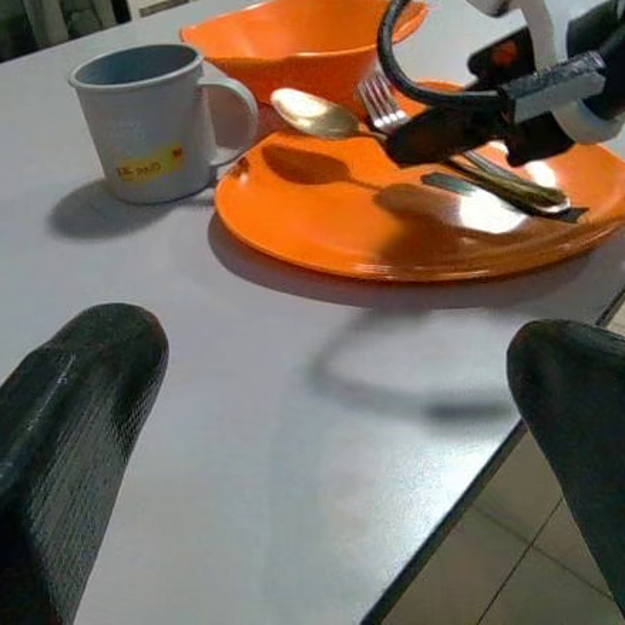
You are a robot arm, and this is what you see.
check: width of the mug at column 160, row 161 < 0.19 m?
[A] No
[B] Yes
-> B
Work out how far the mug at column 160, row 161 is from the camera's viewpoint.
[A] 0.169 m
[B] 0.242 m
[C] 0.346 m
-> C
